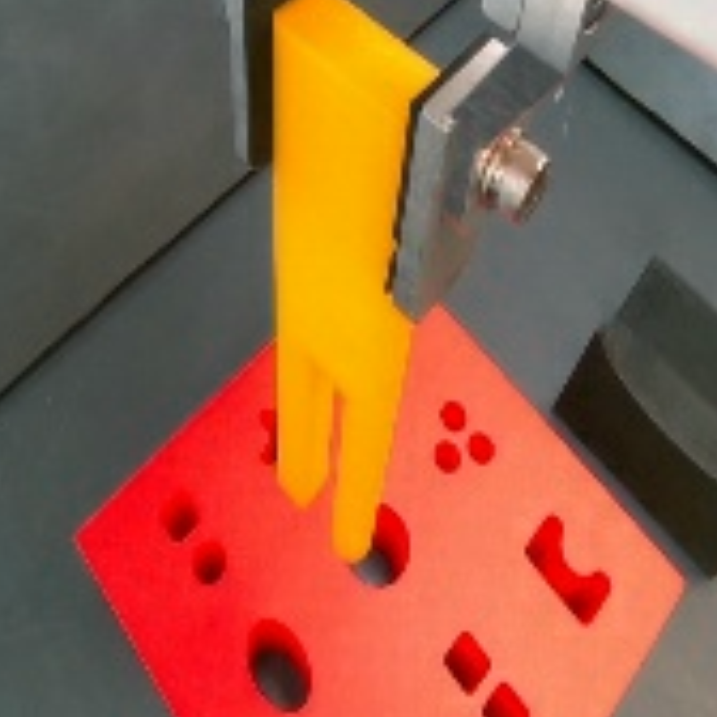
Q: What's the 3D distance the spot at pixel <458, 194> to the tall orange-yellow plastic two-pronged bar near <339, 253>, in millimeters?
A: Approx. 43 millimetres
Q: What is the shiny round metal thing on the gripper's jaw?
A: It looks like a bolt or screw head.
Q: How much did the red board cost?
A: The photo doesn't show what the red board cost, so I can't tell.
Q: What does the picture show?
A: A metal gripper holds a yellow-orange two-pronged piece above a red board with variously shaped holes, on a dark grey surface.
